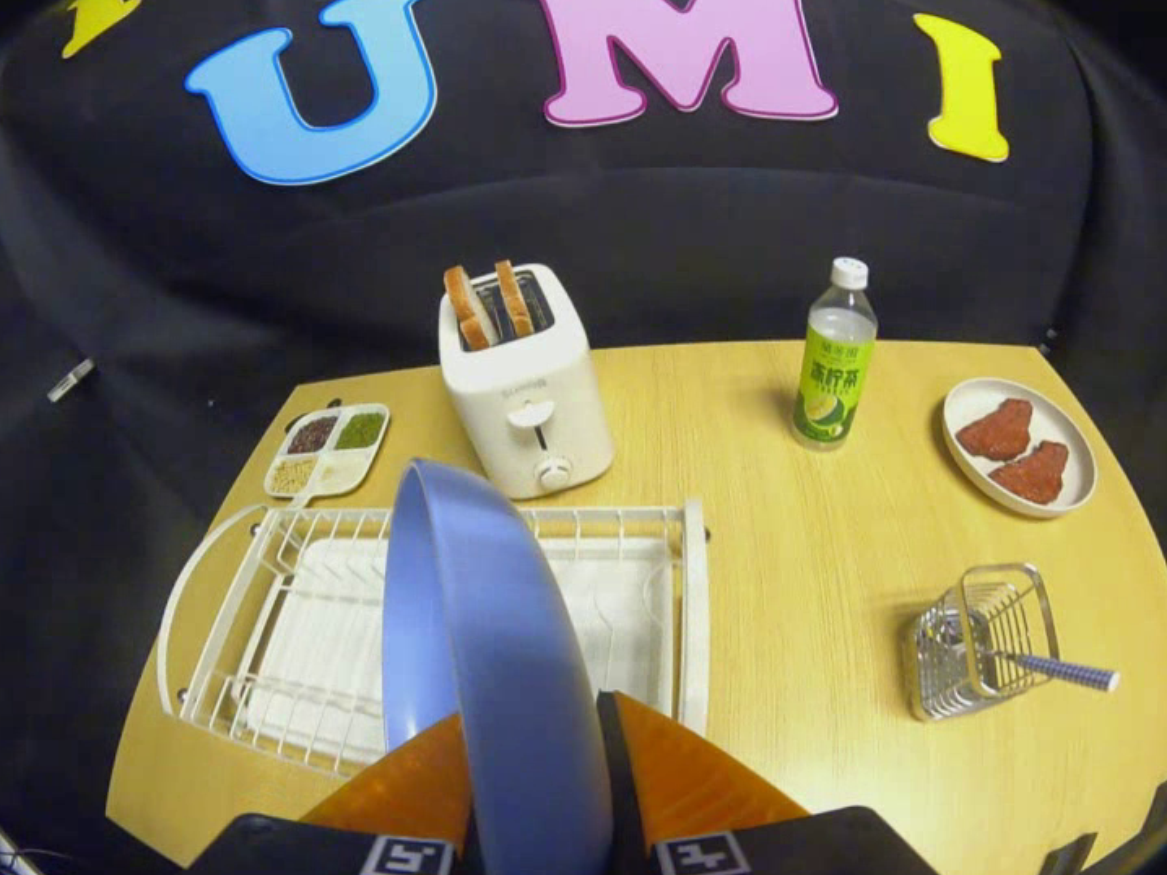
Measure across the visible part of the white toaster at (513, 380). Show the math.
True size ≈ 11.4 cm
Edge pixels: (450, 396), (592, 361)
Size in the image = sqrt((592 - 450)^2 + (396 - 361)^2) = 146 px
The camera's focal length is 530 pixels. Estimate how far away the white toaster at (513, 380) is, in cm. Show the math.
Distance from the camera = focal length * true size / size in the image = 530 * 11.4 / 146 = 41.4 cm
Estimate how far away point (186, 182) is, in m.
0.456
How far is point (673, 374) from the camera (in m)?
0.597
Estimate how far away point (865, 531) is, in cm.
41.2
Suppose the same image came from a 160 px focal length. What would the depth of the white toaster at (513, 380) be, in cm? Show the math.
Distance from the camera = focal length * true size / size in the image = 160 * 11.4 / 146 = 12.5 cm
